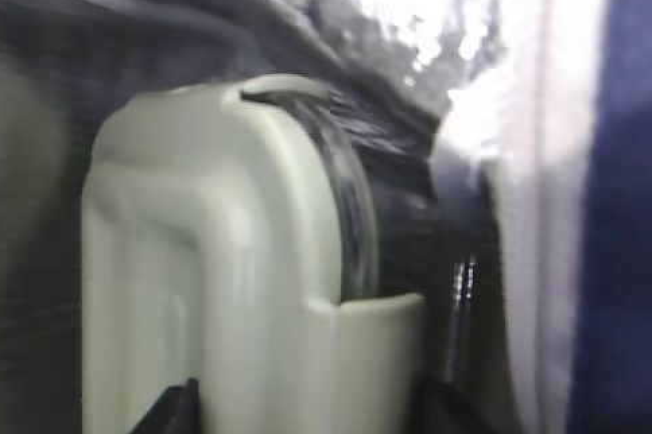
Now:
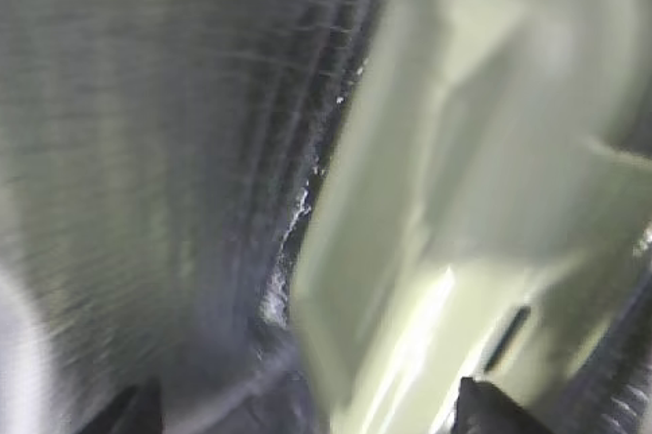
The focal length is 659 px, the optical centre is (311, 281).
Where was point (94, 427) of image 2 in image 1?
on the gripper
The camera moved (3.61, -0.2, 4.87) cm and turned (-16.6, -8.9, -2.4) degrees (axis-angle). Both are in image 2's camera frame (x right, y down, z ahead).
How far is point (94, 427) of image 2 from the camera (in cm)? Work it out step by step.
Match in image 1: it moves with the camera, so can't triangulate
Depth ≈ 9.8 cm
